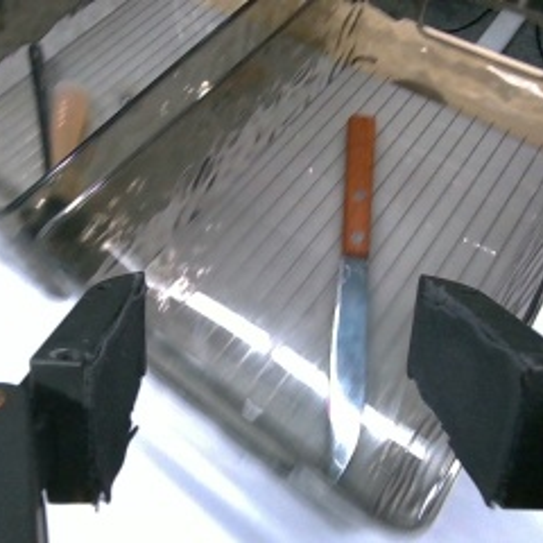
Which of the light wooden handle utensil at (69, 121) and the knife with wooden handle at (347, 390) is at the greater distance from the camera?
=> The light wooden handle utensil lies farther out.
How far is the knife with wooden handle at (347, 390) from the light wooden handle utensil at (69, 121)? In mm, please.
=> ~221 millimetres
